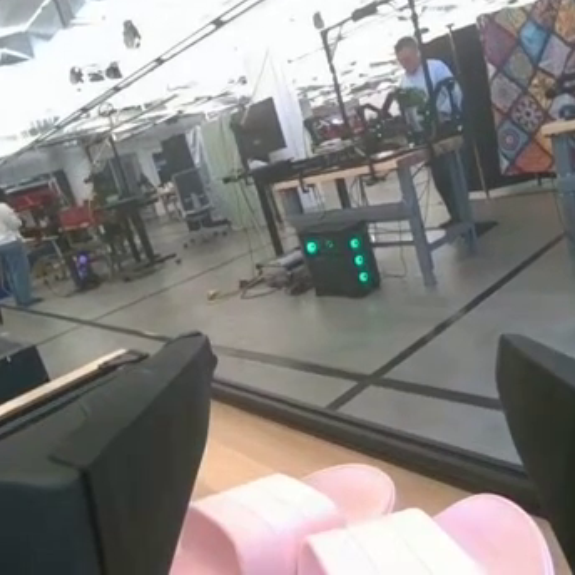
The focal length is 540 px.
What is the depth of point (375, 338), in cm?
287.9
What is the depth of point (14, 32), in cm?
434.2
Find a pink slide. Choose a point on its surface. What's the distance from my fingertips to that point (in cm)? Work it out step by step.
Where the fingertips would meet: at (361, 366), depth: about 10.9 cm
Pink slide: at (483, 539), depth: about 29.6 cm
Forward = object depth - fingertip depth = 29.6 - 10.9 = 18.7 cm
Right of the fingertips: about 8.6 cm
Down from the fingertips: about 12.7 cm
Total distance = sqrt(forward^2 + right^2 + down^2) = sqrt(18.7^2 + 8.6^2 + 12.7^2) = 24.2 cm
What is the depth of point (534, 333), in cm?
250.7
